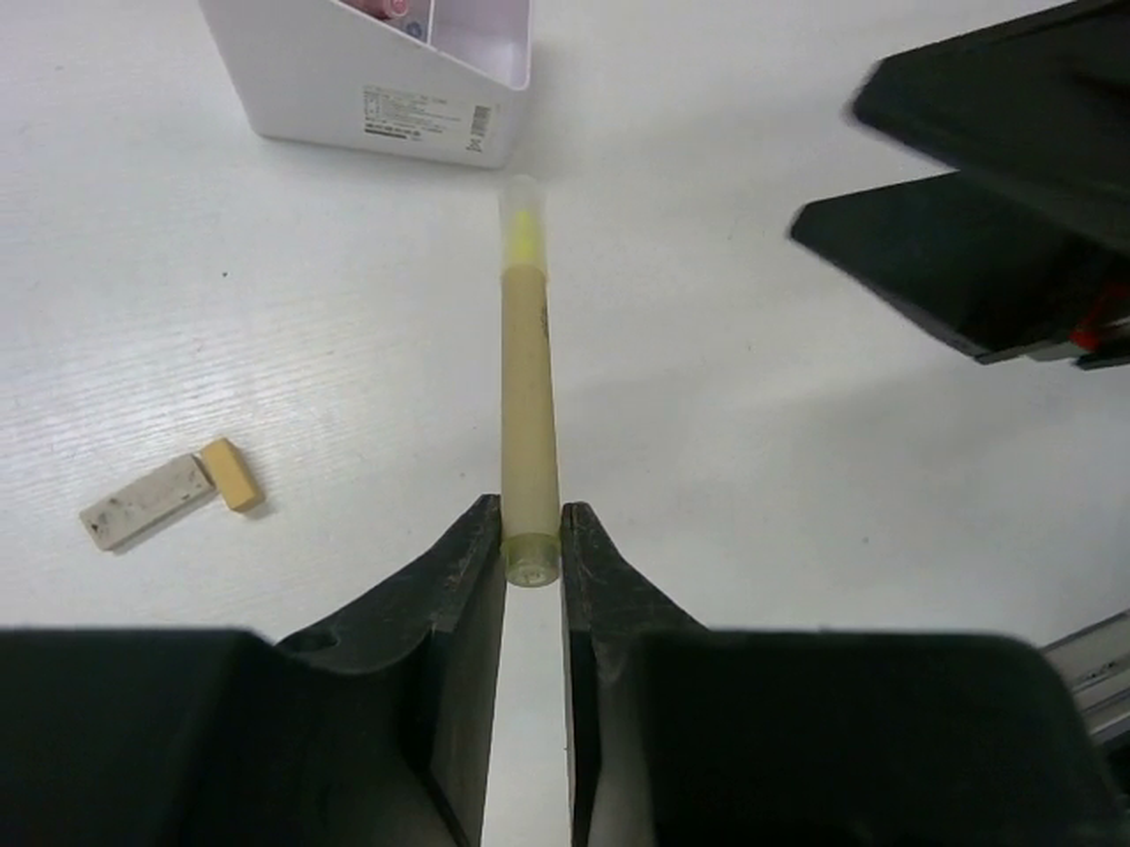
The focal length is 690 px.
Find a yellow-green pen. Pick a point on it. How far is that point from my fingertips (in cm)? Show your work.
Where the fingertips would meet: at (531, 513), depth ≈ 14.9 cm
Yellow-green pen: at (527, 371), depth ≈ 14.9 cm
Forward = object depth − fingertip depth = 14.9 − 14.9 = 0.0 cm
Right of the fingertips ≈ -0.1 cm
Down from the fingertips ≈ -3.1 cm
Total distance = √(forward² + right² + down²) = √(0.0² + (-0.1)² + (-3.1)²) = 3.1 cm
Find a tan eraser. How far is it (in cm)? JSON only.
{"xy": [170, 498], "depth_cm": 31.8}
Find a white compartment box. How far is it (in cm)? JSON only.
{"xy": [371, 106], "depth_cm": 34.3}
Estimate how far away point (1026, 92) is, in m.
0.133
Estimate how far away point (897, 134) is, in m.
0.140
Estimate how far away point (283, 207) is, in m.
0.367
